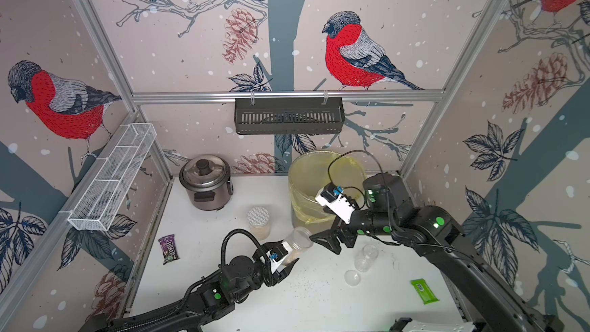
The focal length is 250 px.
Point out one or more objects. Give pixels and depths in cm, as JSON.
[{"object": "clear plastic jar lid", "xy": [351, 277], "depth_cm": 90.3}, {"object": "black hanging wire basket", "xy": [273, 115], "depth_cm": 108.0}, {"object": "silver rice cooker", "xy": [205, 178], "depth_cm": 98.7}, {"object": "white wire mesh shelf", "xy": [138, 137], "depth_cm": 94.8}, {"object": "purple M&M's candy packet", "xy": [169, 253], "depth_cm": 94.7}, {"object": "green snack packet", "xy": [427, 296], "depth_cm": 84.5}]
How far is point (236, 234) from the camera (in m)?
0.539
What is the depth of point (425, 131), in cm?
105.9
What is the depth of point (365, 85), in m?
0.949
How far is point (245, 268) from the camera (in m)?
0.558
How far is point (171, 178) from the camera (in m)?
1.265
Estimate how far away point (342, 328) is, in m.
0.798
